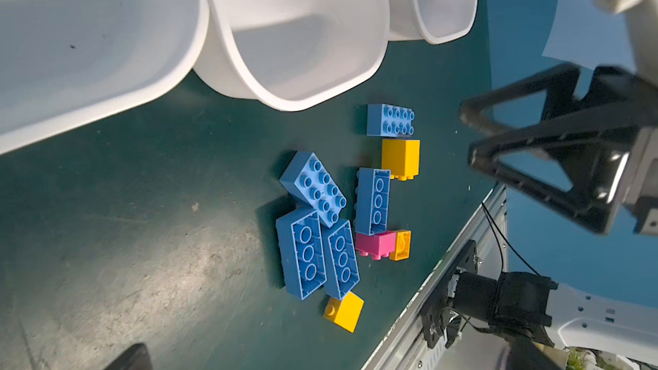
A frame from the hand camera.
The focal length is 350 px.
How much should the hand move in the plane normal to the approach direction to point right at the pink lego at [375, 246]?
Right: 0.052 meters; down: 0.164 meters.
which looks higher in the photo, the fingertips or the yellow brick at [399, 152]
The yellow brick at [399, 152].
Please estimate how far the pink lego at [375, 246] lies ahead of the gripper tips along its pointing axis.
0.222 meters.
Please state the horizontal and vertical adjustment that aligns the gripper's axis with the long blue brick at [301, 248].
Left: 0.019 meters; down: 0.114 meters.
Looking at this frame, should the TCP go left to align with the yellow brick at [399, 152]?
No.
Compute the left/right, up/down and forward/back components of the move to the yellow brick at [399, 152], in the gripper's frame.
Right: 0.084 meters; down: 0.097 meters; forward: 0.289 meters.
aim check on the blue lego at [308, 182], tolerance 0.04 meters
No.
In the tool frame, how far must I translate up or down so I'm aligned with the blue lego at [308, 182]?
Down: 0.069 meters.
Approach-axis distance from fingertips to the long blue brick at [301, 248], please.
0.165 meters.
